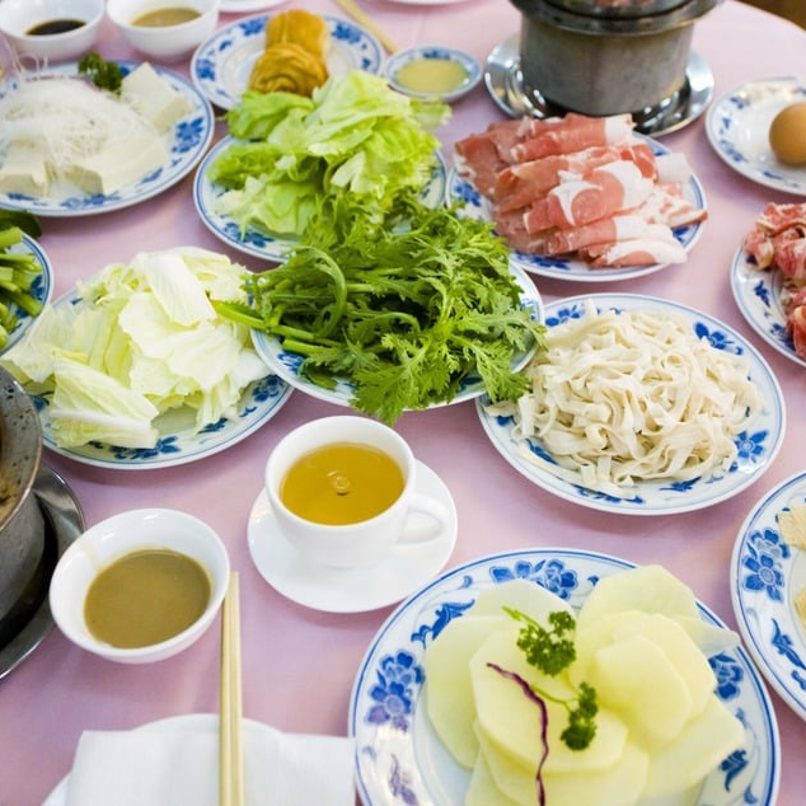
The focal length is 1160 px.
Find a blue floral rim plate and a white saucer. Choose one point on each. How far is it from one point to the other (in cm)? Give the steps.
Blue floral rim plate: pixel (655, 490), depth ≈ 83.8 cm
White saucer: pixel (348, 581), depth ≈ 78.0 cm
Difference in the image plane ≈ 22.6 cm
Depth difference = 83.8 - 78.0 = 5.8 cm
Distance = √(difference in the image plane² + depth difference²) = √(22.6² + 5.8²) = 23.3 cm
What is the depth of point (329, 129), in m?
1.085
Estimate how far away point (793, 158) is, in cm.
112.3
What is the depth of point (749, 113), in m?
1.204
